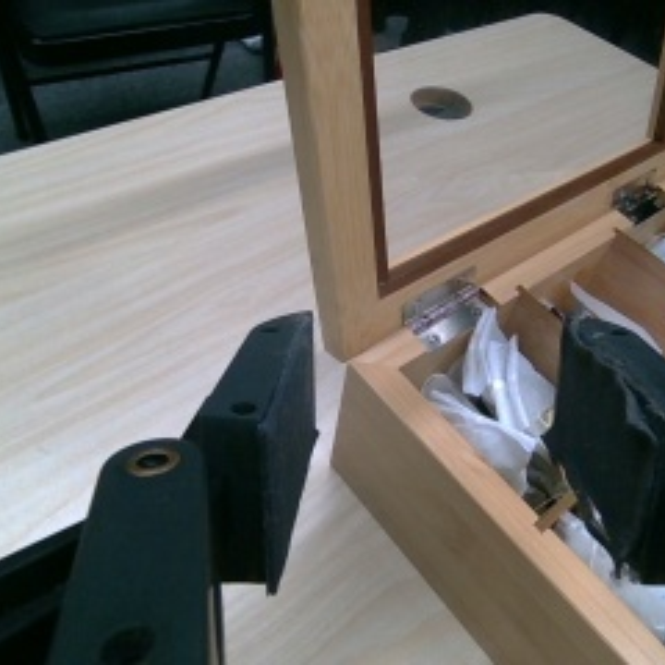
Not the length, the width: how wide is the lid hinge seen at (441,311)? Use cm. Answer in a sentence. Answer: I'd say 2.0 cm.
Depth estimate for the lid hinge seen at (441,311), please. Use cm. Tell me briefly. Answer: 22.7 cm, roughly.
